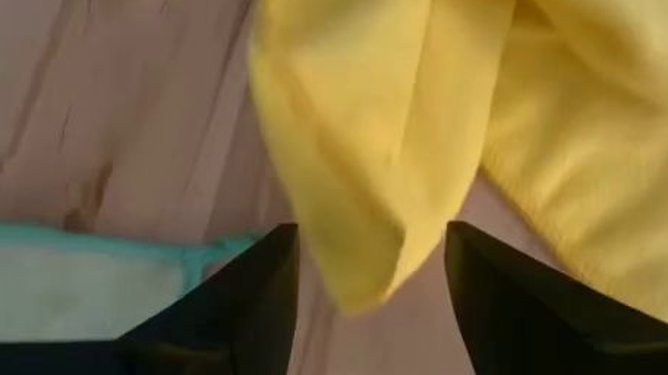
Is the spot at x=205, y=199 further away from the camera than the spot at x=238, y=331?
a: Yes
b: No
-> a
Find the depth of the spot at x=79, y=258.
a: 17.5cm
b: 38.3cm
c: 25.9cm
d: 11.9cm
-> a
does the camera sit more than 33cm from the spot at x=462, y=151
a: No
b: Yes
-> a
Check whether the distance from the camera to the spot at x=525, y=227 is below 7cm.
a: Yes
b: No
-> b
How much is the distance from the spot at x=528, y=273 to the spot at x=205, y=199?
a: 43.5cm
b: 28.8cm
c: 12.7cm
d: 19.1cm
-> c
